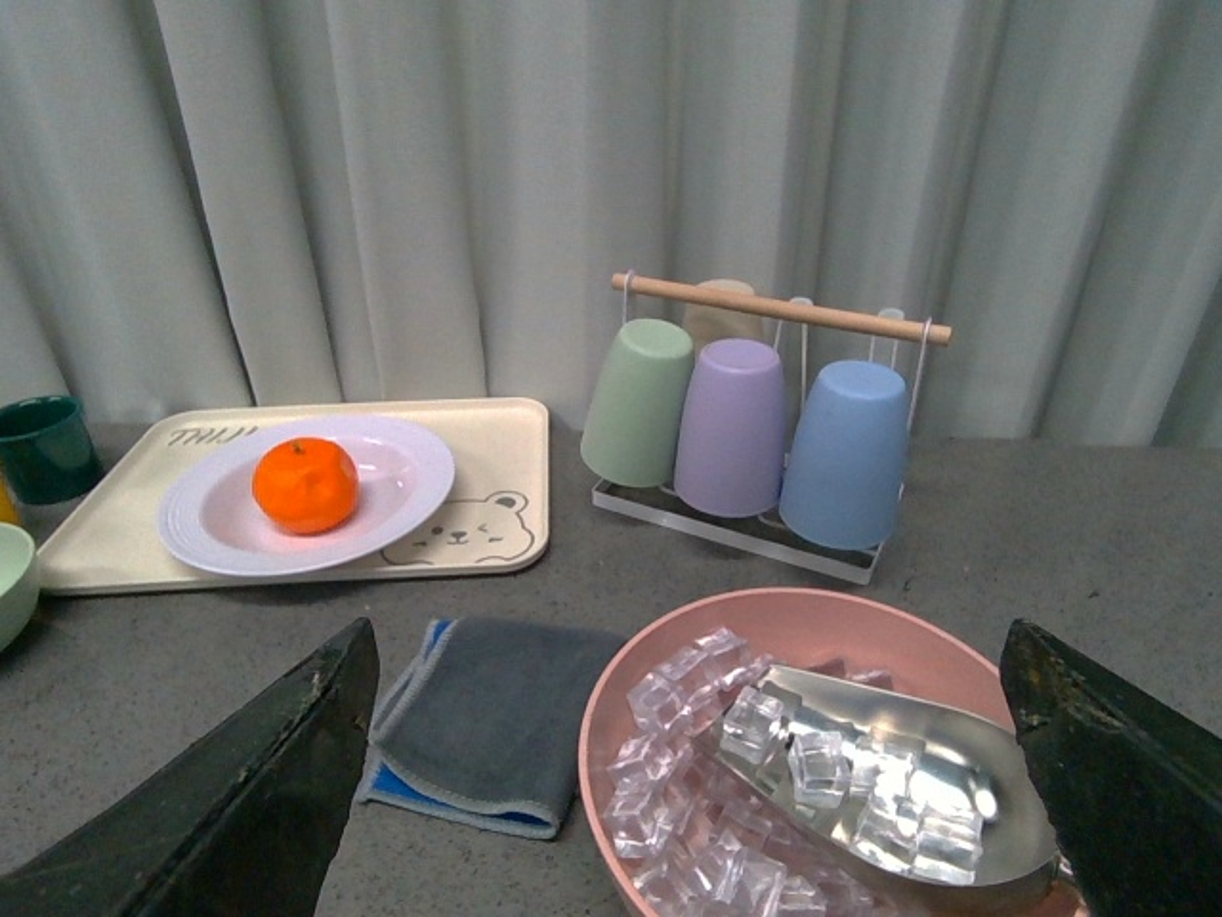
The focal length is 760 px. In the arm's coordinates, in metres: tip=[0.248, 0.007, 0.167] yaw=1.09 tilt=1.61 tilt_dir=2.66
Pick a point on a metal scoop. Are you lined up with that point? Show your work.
Metal scoop: at (898, 774)
Going straight down, the gripper lands: below the image
Gap right in the image ≈ 0.105 m
Gap up in the image ≈ 0.140 m
Image right, in the arm's axes = (cos(yaw), sin(yaw)) = (cos(1.09), sin(1.09)) = (0.462, 0.887)
Image up, in the arm's axes = (-sin(yaw), cos(yaw)) = (-0.887, 0.462)
Move = gap right × image right + gap up × image up = 0.105 × (0.462, 0.887) + 0.140 × (-0.887, 0.462) = (-0.076, 0.158) m
Goal = tip + move = (0.248, 0.007) + (-0.076, 0.158) = (0.172, 0.165) m
Distance to move = √((-0.076)² + 0.158²) = 0.175 m
Lined up (within 0.02 m)? 0.175 ≥ 0.02, so no
